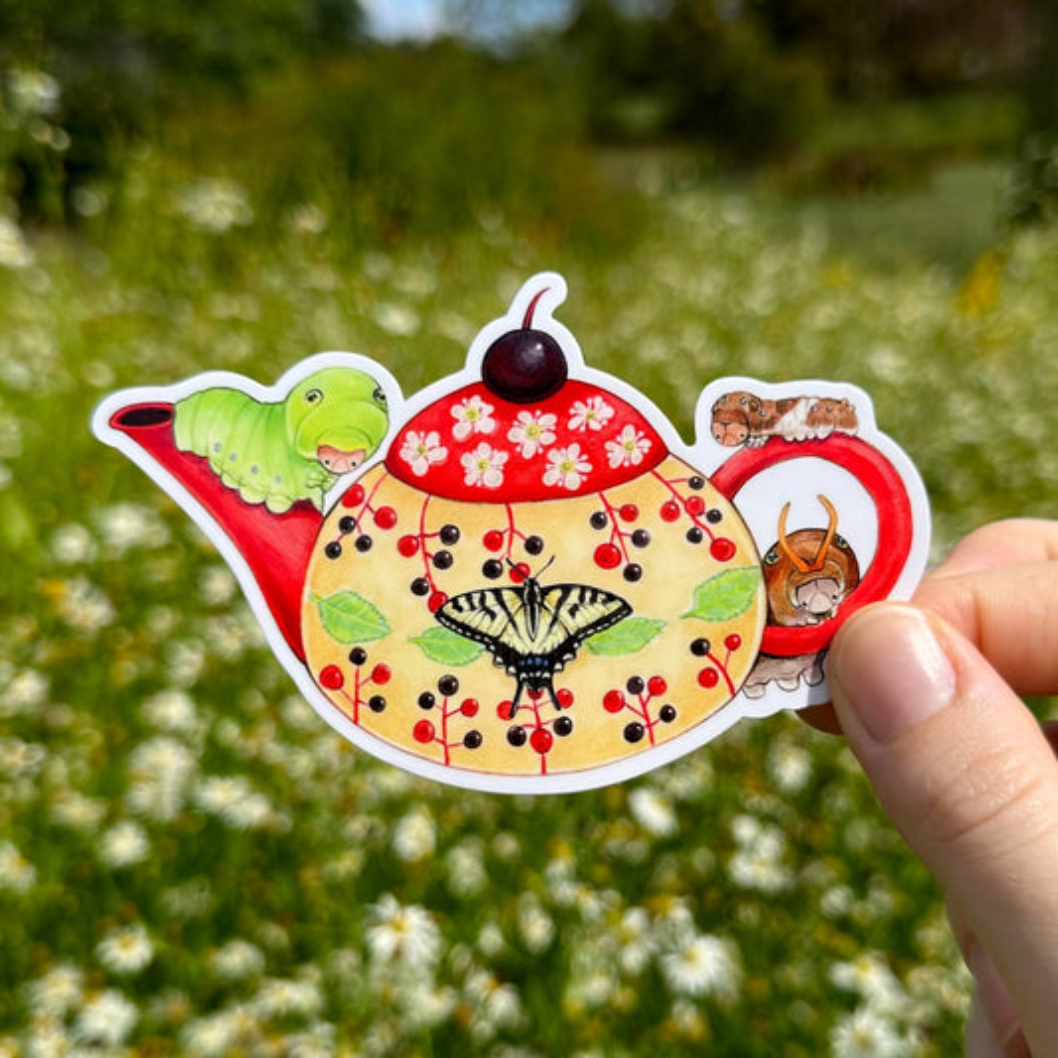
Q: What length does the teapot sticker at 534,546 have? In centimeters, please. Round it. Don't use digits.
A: Ten centimetres
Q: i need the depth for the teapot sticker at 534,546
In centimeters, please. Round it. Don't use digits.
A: Seventeen centimetres
